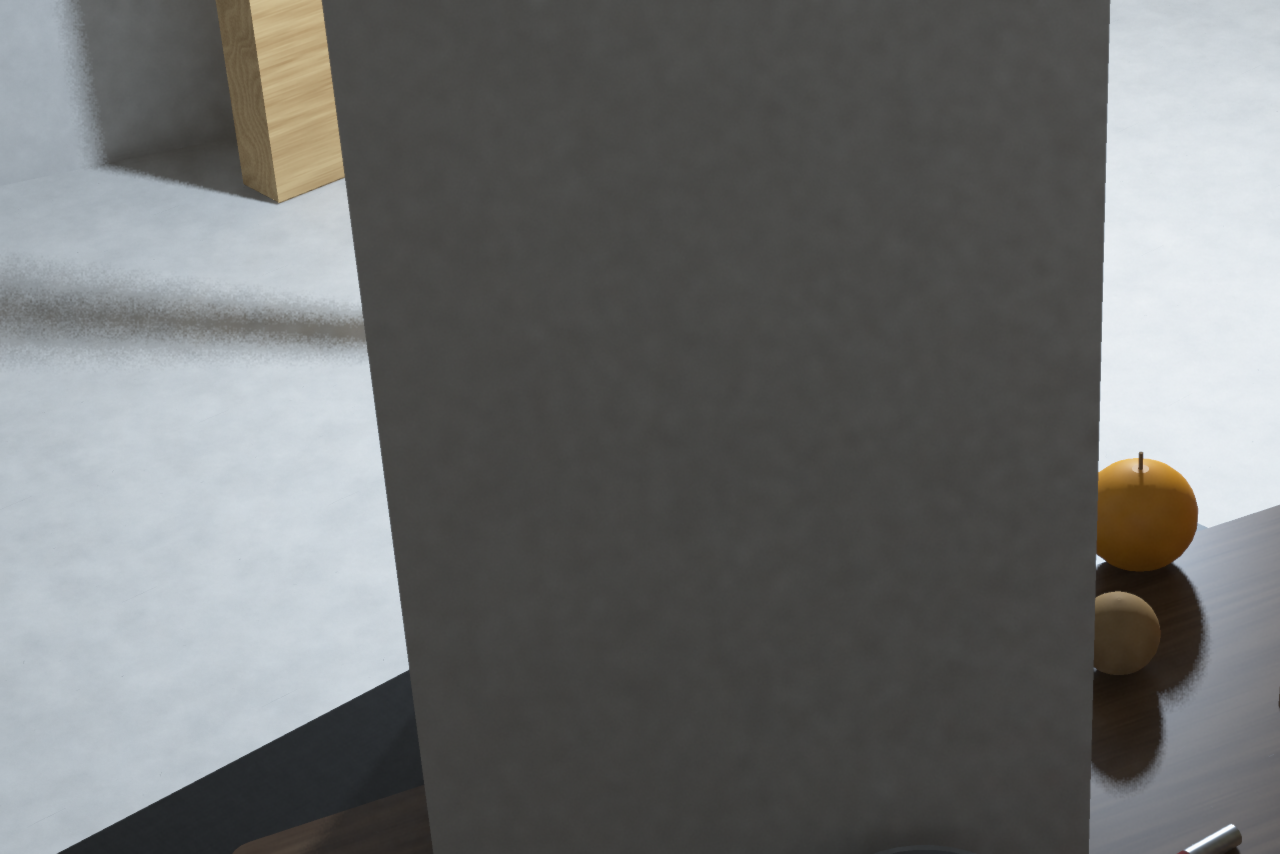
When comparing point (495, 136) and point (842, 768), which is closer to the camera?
point (495, 136)

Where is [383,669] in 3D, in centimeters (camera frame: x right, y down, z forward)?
(-24.3, 22.9, 256.5)

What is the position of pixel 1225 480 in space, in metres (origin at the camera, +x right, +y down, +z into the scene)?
(0.595, 0.054, 2.757)

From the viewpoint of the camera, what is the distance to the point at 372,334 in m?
1.003

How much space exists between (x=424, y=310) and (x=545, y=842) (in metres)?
0.255

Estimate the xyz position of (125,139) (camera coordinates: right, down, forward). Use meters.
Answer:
(-0.685, -0.383, 3.608)

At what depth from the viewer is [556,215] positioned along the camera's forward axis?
3.232 ft

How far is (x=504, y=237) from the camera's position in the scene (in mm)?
988

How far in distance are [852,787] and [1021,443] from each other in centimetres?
17.4

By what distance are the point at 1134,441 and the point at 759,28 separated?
6.380 ft

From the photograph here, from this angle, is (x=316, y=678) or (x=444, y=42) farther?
(x=316, y=678)

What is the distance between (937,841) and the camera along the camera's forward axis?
114.5 cm

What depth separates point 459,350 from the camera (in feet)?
3.313

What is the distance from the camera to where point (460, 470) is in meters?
1.036

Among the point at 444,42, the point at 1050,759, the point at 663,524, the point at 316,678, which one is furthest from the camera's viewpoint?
the point at 316,678

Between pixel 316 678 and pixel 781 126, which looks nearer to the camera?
pixel 781 126

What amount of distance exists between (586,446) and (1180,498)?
0.519 metres

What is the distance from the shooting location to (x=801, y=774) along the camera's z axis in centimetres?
112.2

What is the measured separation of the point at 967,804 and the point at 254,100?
7.964 feet

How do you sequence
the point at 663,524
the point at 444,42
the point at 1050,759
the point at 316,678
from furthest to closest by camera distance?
the point at 316,678, the point at 1050,759, the point at 663,524, the point at 444,42

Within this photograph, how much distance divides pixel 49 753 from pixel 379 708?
114.9 centimetres

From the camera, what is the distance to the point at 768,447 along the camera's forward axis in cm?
104.1

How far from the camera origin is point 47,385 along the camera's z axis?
121.72 inches
